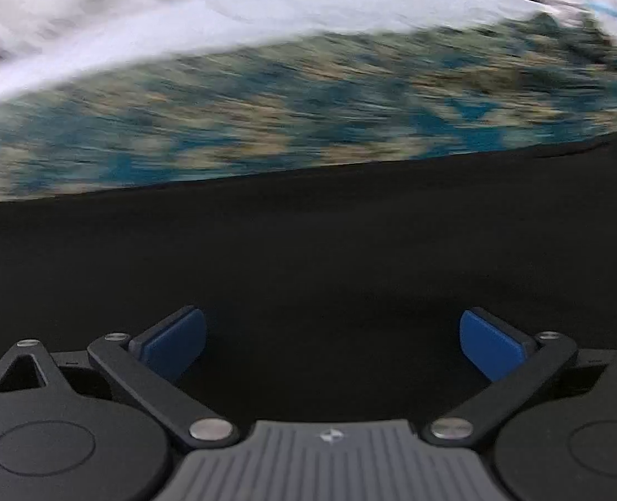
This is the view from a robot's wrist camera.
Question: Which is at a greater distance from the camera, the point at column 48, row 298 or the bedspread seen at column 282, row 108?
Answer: the bedspread seen at column 282, row 108

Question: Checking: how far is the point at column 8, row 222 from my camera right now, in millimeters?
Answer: about 215 mm

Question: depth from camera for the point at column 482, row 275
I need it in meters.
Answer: about 0.166 m

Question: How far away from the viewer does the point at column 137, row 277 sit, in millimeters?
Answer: about 178 mm

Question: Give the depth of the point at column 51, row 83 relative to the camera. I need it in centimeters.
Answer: about 45.3 cm

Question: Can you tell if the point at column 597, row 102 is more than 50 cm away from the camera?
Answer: no

